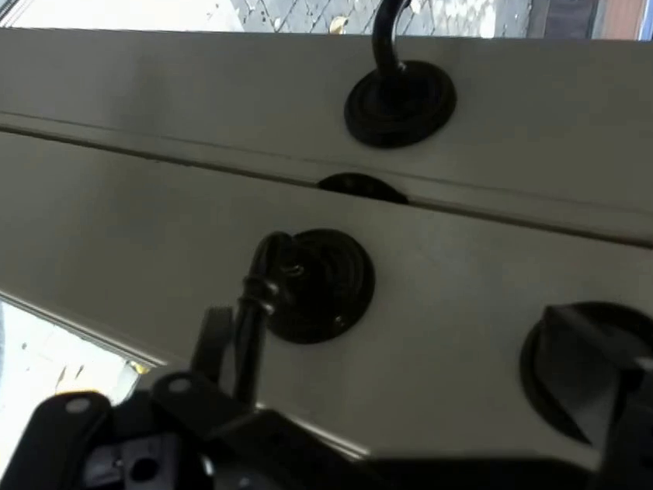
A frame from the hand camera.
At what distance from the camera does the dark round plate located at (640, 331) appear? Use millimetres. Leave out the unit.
233

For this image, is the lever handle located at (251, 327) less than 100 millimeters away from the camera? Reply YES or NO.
NO

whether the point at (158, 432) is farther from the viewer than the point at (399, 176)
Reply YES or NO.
NO

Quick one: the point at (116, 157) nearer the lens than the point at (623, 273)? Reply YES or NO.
NO

